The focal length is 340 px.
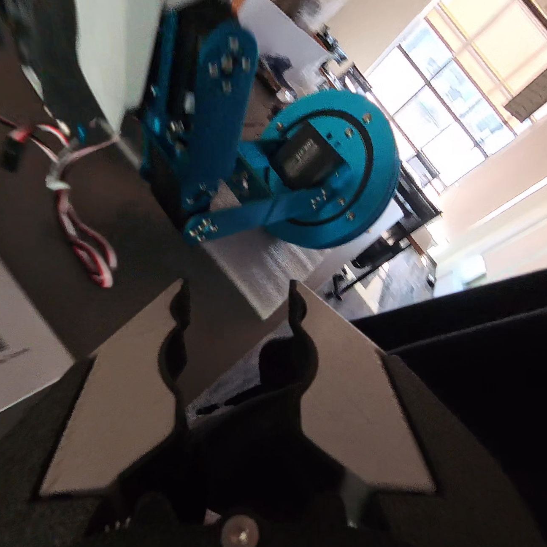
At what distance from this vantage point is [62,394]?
0.240 feet

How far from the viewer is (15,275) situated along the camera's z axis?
0.455 feet

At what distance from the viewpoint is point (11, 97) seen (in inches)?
7.86

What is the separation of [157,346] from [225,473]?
130 mm

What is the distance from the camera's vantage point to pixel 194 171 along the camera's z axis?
6.16 inches

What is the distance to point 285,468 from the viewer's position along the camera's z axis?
0.600 ft

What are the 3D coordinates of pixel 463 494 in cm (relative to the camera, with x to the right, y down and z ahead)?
(3.4, 4.0, 6.0)

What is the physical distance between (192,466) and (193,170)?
14.8 centimetres

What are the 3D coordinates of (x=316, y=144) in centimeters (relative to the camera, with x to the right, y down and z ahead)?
(2.8, -8.7, 25.7)

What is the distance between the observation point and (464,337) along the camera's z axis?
0.753ft

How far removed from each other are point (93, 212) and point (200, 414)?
13.6 centimetres

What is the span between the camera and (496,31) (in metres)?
5.463

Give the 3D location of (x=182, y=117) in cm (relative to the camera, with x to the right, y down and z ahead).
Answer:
(-3.8, -6.2, 14.6)

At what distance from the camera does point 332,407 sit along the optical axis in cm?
7.6

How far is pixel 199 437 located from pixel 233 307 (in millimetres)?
85

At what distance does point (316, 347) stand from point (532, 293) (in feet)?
0.690

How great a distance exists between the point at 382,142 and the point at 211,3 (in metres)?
0.170

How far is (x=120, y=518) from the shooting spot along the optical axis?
0.057 meters
